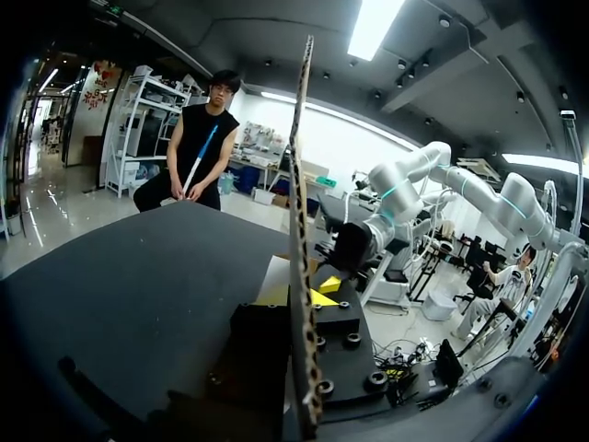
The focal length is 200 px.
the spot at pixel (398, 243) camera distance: 1.32 metres.
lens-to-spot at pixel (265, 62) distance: 3.68 metres.
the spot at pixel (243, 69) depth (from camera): 3.86 metres.
